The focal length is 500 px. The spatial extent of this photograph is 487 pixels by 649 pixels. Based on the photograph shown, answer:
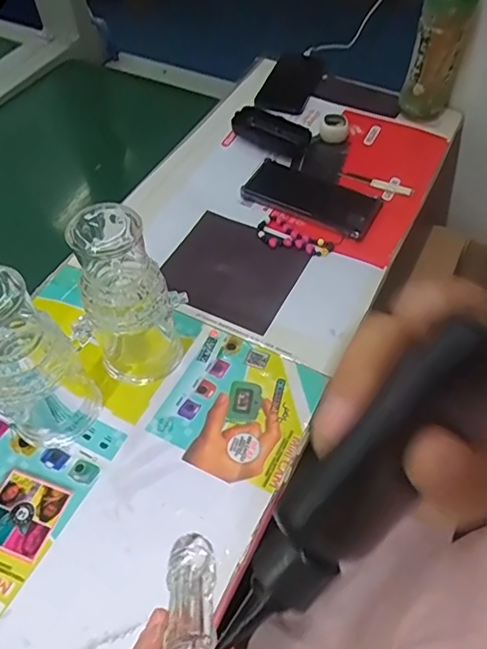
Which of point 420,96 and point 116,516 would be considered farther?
point 420,96

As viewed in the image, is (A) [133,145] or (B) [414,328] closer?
(B) [414,328]

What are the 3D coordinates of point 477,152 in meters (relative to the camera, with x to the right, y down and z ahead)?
(0.338, -0.247, 0.733)

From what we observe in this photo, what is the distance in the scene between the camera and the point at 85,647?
360mm

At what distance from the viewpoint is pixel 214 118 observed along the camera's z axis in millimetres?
705

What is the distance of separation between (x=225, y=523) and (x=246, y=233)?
0.34 metres

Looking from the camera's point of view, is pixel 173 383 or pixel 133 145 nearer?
pixel 173 383

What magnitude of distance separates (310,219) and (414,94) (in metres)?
0.27

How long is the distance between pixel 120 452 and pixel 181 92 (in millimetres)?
725

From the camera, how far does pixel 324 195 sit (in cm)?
64.6

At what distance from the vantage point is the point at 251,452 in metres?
0.45

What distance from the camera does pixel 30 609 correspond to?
1.232ft

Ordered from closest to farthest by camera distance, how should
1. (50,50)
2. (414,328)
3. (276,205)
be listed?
(414,328) → (276,205) → (50,50)

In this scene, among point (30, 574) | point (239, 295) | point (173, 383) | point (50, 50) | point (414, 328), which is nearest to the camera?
point (414, 328)

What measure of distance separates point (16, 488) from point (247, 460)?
0.663ft

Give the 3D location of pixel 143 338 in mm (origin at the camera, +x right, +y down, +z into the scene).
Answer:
(-93, 14, 472)

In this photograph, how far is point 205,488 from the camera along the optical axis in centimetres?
43.0

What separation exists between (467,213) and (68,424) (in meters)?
0.76

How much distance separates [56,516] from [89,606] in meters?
0.08

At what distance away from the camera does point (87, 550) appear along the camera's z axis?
402 millimetres

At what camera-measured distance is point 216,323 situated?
53.1cm

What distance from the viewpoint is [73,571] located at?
0.39 meters

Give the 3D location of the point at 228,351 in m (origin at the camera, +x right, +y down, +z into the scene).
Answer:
(-0.015, 0.028, 0.516)
